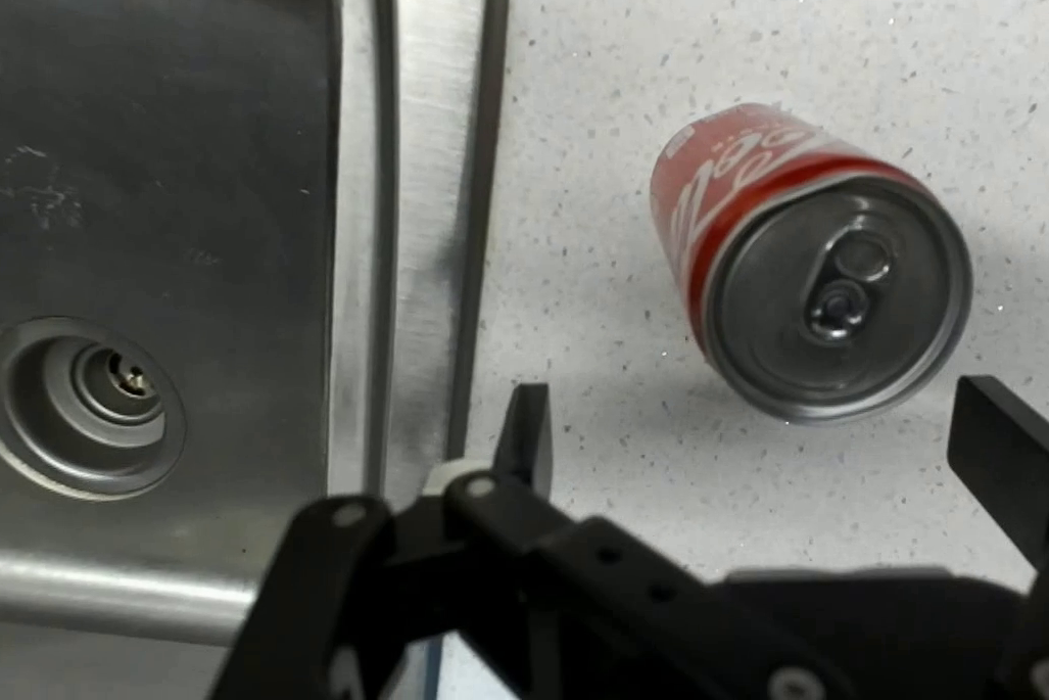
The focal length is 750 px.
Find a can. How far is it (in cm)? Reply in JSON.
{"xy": [814, 243], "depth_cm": 14.3}
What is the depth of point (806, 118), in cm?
23.6
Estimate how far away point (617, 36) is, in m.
0.226
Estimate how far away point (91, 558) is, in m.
0.439
